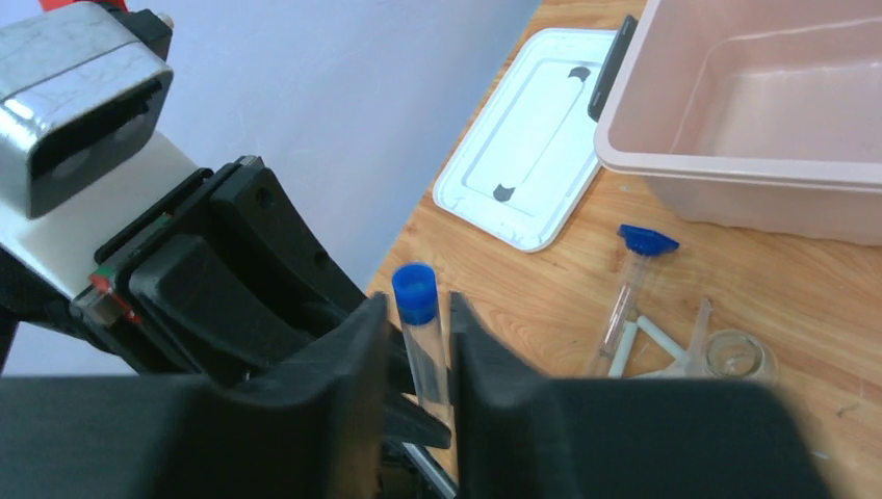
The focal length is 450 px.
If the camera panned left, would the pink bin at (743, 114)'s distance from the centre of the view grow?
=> yes
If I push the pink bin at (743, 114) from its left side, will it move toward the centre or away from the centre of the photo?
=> away from the centre
